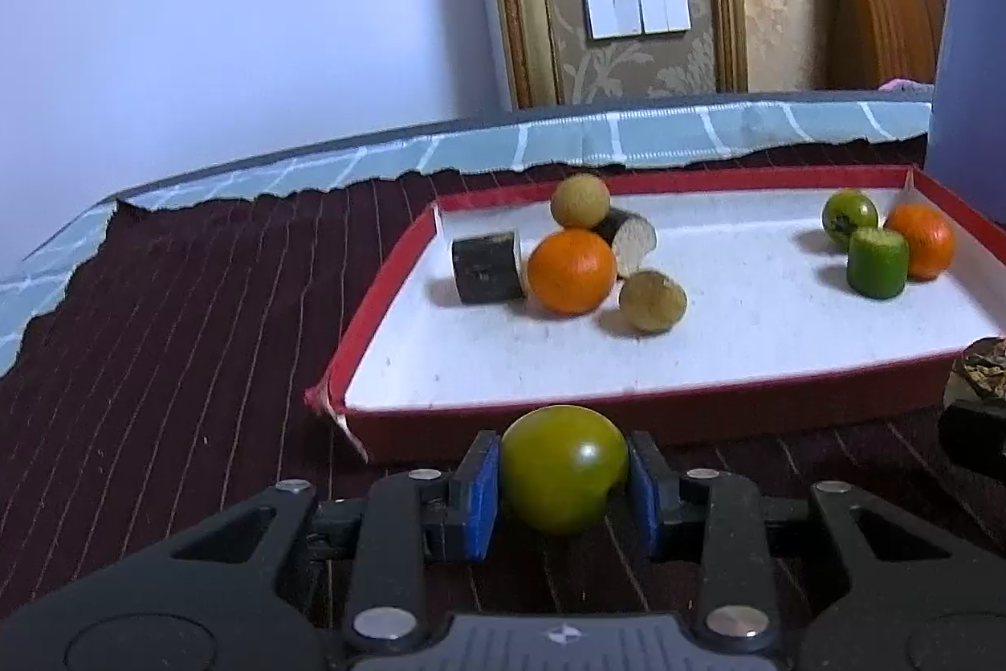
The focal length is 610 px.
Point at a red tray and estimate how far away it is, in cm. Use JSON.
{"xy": [775, 349], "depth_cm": 25.5}
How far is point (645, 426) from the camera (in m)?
0.20
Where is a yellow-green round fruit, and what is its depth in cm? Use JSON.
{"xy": [561, 454], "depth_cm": 13.6}
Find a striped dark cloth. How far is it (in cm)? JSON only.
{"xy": [147, 407], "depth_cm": 26.7}
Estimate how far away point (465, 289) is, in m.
0.30
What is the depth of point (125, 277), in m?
0.42
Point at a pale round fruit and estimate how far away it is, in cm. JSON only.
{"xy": [579, 203], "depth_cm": 29.9}
